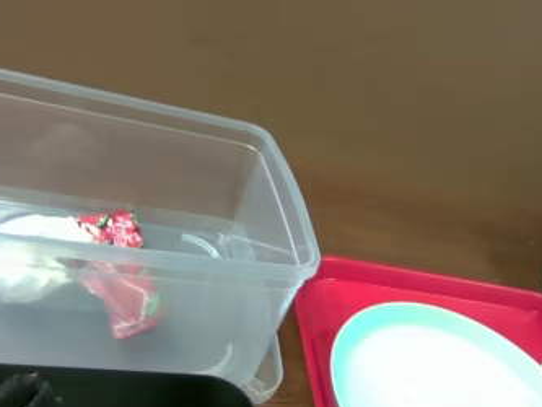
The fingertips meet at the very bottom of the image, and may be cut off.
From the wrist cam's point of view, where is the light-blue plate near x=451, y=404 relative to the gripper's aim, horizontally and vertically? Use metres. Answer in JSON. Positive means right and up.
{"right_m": 0.094, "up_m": -0.201}
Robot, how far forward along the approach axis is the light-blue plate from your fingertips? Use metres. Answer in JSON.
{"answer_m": 0.196}
